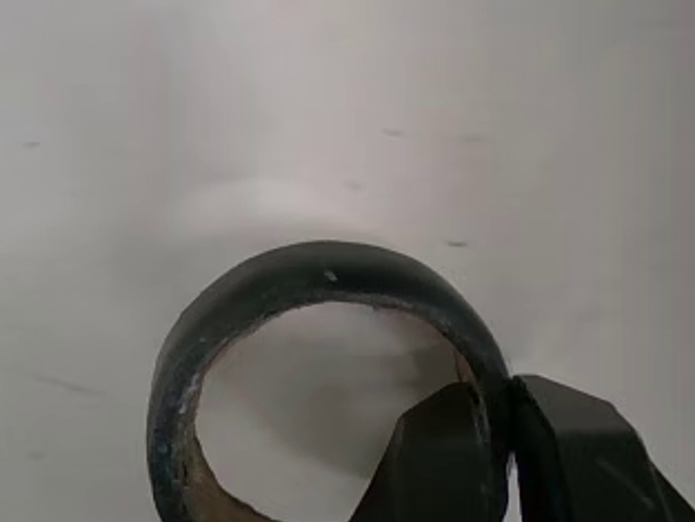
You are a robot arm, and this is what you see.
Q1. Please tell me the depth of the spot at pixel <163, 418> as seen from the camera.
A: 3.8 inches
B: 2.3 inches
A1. A

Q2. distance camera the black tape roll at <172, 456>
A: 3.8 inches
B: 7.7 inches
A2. A

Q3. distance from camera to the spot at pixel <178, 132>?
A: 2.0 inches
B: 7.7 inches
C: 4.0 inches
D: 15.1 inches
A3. C

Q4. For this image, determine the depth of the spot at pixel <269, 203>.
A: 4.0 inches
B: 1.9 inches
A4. A

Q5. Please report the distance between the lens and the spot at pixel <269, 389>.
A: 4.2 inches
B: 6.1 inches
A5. A

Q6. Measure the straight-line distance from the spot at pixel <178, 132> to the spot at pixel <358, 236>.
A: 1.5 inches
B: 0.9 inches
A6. B

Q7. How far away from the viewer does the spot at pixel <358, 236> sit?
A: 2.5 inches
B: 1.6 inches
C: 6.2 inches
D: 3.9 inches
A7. D

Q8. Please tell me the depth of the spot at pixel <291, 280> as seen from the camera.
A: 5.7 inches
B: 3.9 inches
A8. B

